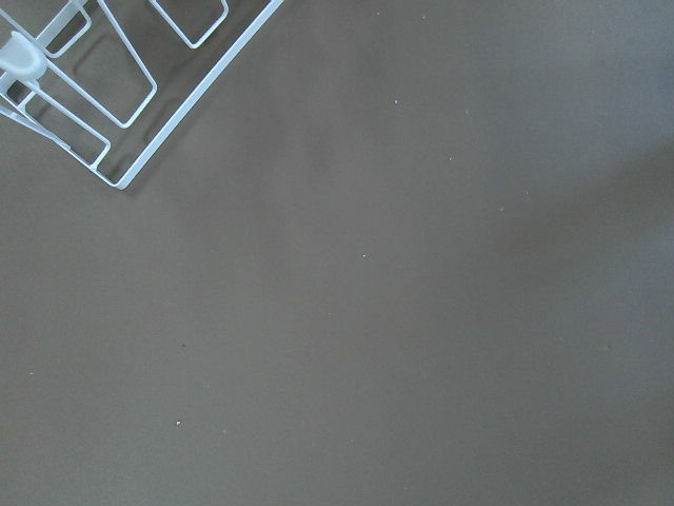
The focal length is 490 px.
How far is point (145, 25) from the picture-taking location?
1.319 feet

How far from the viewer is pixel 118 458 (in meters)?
0.386

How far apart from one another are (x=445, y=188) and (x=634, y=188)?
15.9 centimetres

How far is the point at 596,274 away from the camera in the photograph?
40.3 cm

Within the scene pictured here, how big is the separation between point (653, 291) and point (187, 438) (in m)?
0.397

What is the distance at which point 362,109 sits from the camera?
1.326 feet

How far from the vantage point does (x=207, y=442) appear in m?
0.388

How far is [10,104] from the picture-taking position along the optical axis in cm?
39.6

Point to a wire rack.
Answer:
(105, 85)

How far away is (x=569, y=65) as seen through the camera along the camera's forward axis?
411 mm

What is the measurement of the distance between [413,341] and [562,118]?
0.223m

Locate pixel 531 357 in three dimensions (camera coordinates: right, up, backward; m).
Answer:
(0.157, -0.083, -0.398)

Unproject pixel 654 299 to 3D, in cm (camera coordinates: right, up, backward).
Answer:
(26.2, -3.6, -40.4)

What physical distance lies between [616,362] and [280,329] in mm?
275

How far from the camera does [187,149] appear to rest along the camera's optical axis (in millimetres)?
399
